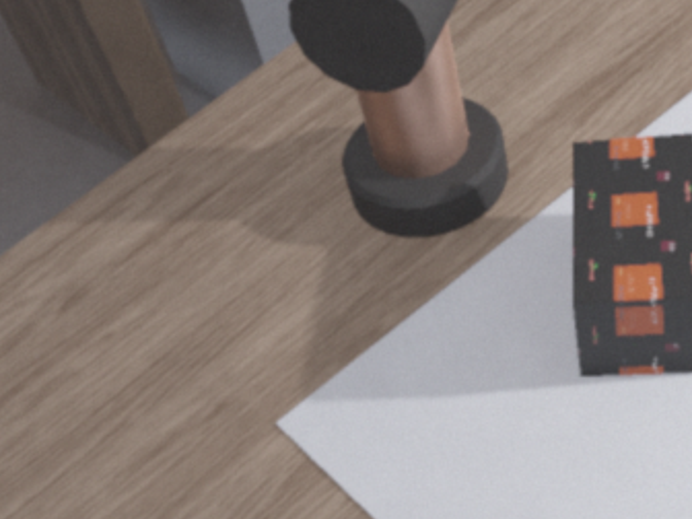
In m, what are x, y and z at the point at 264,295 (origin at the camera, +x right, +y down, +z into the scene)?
(-0.052, 0.023, 0.737)

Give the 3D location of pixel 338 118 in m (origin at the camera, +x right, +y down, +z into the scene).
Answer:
(-0.005, -0.101, 0.837)

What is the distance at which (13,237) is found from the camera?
230.5 cm

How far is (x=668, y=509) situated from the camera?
57.3 cm

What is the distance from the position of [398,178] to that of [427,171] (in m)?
0.019

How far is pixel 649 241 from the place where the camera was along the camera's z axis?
60.8 cm

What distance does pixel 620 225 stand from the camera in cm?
62.0

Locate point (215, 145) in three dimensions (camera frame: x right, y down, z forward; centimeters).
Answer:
(-9.5, -8.2, 84.7)

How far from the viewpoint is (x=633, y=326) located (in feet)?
1.967

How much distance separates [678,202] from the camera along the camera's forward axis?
24.46 inches

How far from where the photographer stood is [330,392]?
0.671 metres

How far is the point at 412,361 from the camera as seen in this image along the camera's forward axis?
673 millimetres

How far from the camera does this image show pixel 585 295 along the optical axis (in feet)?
1.945
